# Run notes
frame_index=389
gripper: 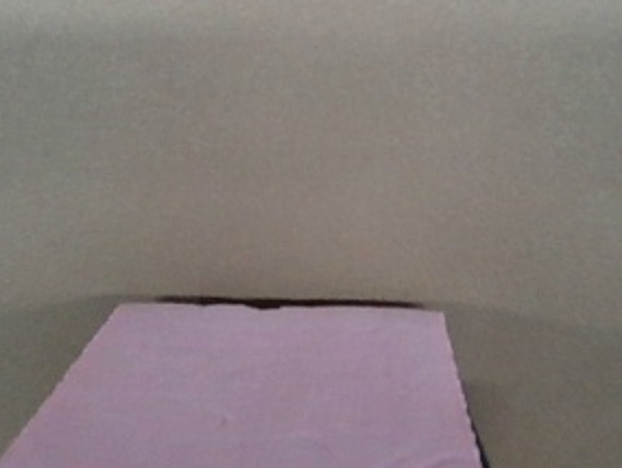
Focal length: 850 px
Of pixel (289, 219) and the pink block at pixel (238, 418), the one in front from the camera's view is the pink block at pixel (238, 418).
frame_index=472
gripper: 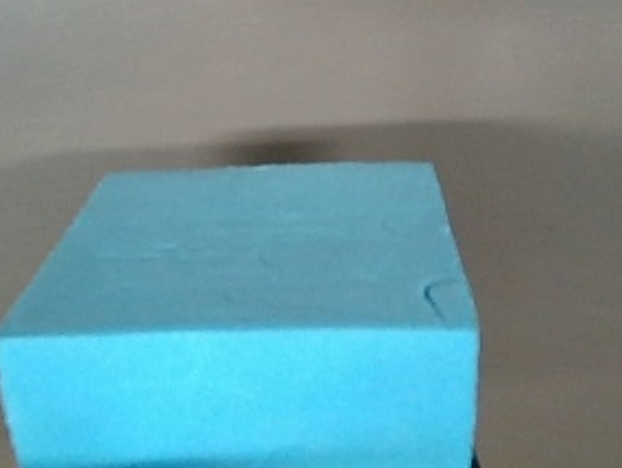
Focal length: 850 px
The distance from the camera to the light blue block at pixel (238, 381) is 109 millimetres.
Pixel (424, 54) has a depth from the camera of 191 millimetres.
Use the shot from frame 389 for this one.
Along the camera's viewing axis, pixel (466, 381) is 171 millimetres out.
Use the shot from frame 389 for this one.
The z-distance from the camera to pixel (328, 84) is 153 millimetres.
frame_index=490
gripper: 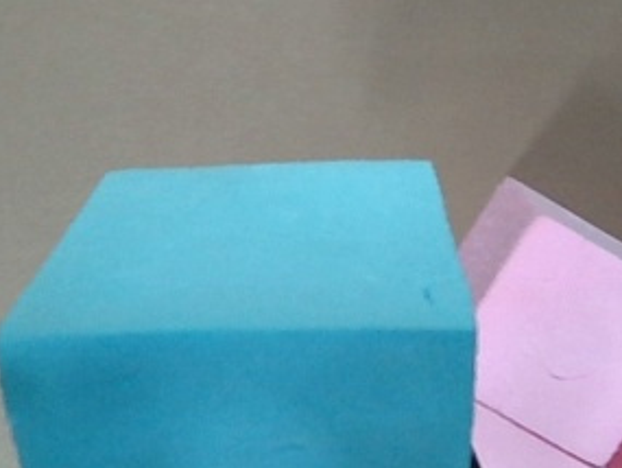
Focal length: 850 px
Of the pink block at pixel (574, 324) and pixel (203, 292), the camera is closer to pixel (203, 292).
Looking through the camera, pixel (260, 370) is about 109 millimetres away.
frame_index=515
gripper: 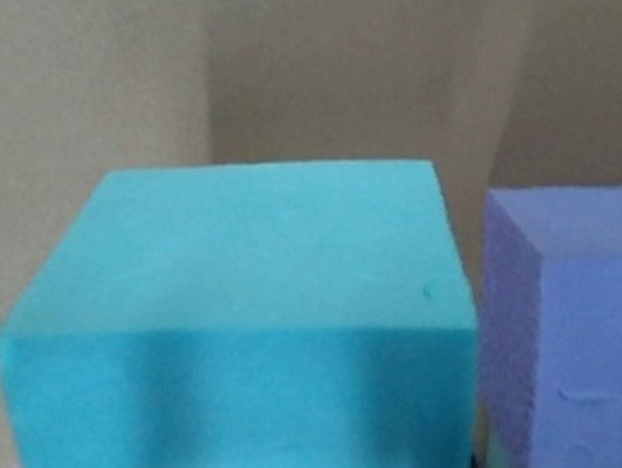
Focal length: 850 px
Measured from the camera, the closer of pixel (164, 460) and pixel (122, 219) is pixel (164, 460).
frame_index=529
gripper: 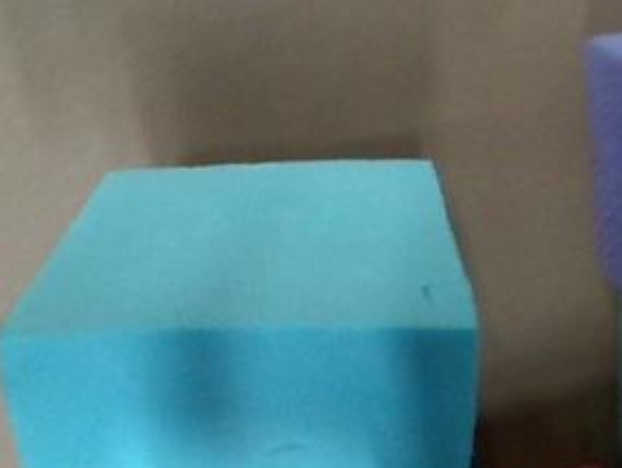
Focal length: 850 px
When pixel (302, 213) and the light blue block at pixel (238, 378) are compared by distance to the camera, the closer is the light blue block at pixel (238, 378).
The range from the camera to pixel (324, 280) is 118 millimetres.
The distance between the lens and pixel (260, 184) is 152 millimetres.
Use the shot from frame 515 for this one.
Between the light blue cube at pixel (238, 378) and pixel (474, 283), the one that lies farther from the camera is pixel (474, 283).
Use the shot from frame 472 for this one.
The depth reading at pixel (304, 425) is 112 millimetres.
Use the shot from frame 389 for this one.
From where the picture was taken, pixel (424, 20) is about 148 millimetres away.
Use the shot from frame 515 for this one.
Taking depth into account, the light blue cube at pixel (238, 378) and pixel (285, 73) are 121 millimetres apart.
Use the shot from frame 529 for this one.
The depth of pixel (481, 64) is 192 millimetres.
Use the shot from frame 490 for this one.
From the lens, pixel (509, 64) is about 293 millimetres away.
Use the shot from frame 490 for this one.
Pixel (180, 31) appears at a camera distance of 296 millimetres.
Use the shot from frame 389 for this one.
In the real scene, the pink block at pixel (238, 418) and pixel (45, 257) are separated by 68 millimetres, point to point.
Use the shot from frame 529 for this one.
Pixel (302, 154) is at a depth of 197 millimetres.
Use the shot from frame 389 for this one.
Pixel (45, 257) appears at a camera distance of 169 millimetres.
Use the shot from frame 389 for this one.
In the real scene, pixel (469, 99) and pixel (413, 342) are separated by 45 millimetres, point to point.
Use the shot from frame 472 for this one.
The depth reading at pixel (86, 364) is 109 millimetres.
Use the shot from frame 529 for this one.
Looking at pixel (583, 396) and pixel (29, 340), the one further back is pixel (583, 396).
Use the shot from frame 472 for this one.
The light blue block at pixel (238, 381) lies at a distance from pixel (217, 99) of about 101 millimetres.
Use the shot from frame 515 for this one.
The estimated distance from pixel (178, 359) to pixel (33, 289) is 25 millimetres.
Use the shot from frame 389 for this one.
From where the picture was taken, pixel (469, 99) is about 153 millimetres away.
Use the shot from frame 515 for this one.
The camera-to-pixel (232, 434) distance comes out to 113 millimetres.
